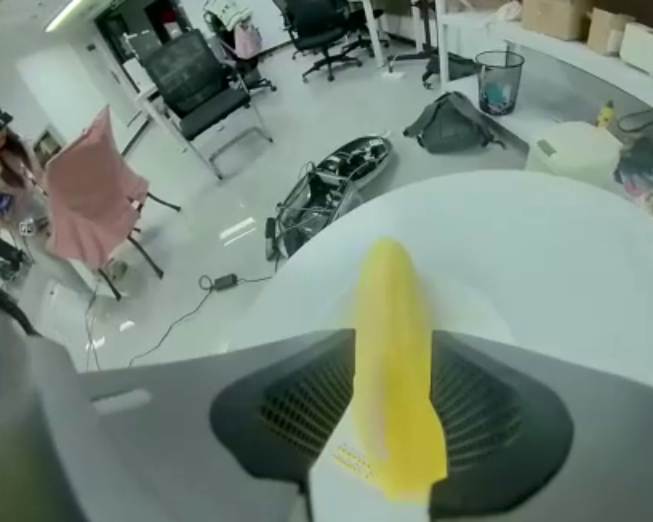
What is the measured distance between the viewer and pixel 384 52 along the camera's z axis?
199.7 centimetres

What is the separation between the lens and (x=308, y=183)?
1.138 meters

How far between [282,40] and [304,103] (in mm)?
3284

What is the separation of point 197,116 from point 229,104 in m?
0.291

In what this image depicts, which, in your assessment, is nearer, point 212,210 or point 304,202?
point 304,202

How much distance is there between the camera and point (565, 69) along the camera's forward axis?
62.4cm

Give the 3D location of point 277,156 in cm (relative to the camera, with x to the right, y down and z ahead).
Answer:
(-35.7, -69.4, 156.7)

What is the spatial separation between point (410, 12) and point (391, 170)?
2.145 metres

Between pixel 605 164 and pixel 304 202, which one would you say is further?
pixel 304 202

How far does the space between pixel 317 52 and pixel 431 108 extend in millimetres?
2715

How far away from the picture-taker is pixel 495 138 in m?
0.936

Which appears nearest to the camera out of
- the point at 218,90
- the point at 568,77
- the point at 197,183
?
the point at 568,77

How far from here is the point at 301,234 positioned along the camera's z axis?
106.0 centimetres

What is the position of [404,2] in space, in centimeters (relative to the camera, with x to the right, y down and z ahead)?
(62.3, -266.1, 152.4)

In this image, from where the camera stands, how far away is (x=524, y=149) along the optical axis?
2.808 feet

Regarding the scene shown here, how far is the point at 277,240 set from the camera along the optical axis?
1.084m

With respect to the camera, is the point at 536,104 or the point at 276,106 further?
the point at 276,106

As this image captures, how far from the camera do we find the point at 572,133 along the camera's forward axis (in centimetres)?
40.3

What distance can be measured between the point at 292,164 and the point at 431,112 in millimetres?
903

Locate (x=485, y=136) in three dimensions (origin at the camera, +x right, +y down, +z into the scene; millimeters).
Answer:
(793, -622, 929)

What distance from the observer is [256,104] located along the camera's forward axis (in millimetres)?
2225

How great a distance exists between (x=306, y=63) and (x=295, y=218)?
2.710 meters

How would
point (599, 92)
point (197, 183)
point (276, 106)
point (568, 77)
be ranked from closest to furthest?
point (599, 92), point (568, 77), point (197, 183), point (276, 106)
